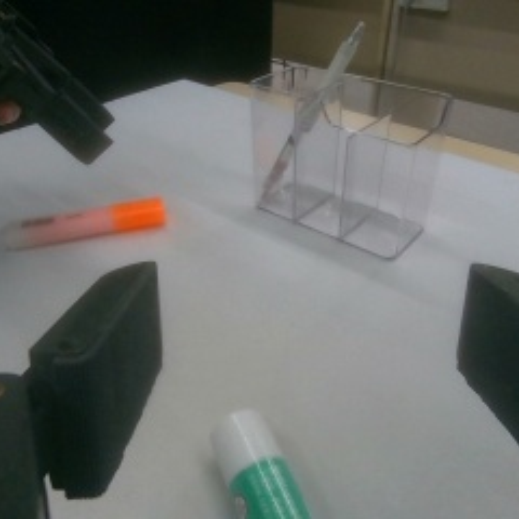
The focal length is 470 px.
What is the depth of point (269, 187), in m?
0.368
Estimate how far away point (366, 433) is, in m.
0.220
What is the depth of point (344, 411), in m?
0.231
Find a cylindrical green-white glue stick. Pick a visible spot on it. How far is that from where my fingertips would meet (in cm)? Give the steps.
Where the fingertips would meet: at (304, 286), depth ≈ 11.2 cm
Cylindrical green-white glue stick: at (260, 476), depth ≈ 17.7 cm
Ahead = object depth - fingertip depth = 17.7 - 11.2 = 6.5 cm
Right of the fingertips ≈ -1.1 cm
Down from the fingertips ≈ 7.6 cm
Straight-line distance = √(ahead² + right² + down²) = √(6.5² + (-1.1)² + 7.6²) = 10.1 cm
